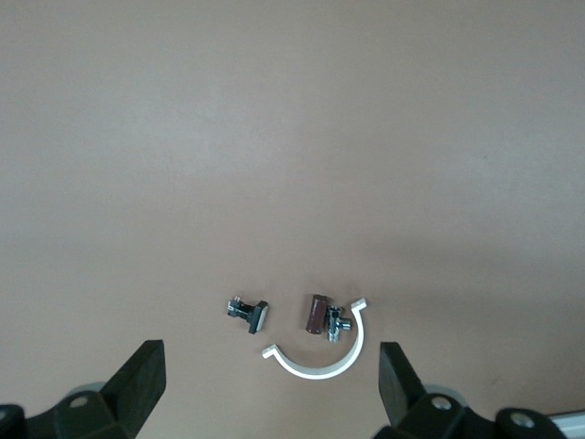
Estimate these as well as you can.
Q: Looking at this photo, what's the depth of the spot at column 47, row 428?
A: The spot at column 47, row 428 sits about 100mm away.
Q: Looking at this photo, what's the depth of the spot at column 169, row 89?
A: The spot at column 169, row 89 sits about 602mm away.
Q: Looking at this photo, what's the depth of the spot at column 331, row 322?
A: The spot at column 331, row 322 sits about 613mm away.
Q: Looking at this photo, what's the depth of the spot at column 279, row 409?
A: The spot at column 279, row 409 sits about 649mm away.
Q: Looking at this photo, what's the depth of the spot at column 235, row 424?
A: The spot at column 235, row 424 sits about 657mm away.
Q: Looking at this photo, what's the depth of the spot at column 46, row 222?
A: The spot at column 46, row 222 sits about 637mm away.
